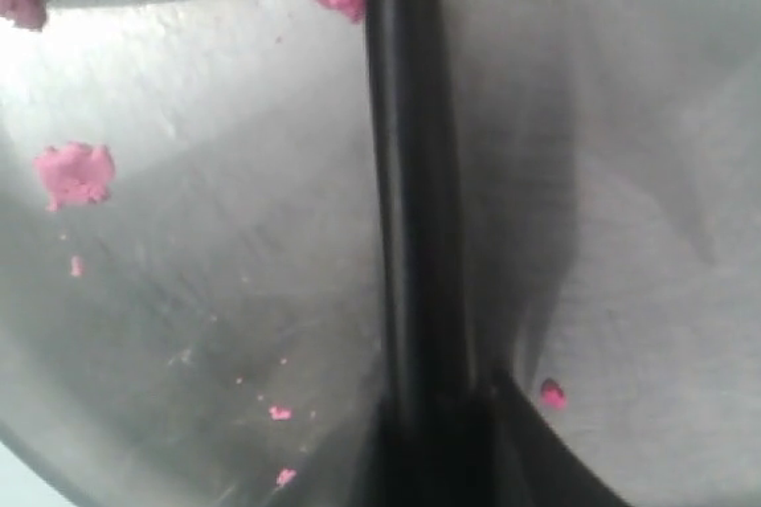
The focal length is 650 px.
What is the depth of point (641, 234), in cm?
11.0
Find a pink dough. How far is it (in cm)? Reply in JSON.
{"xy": [77, 171], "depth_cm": 11.9}
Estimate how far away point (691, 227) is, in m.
0.109
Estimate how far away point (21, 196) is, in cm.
12.1
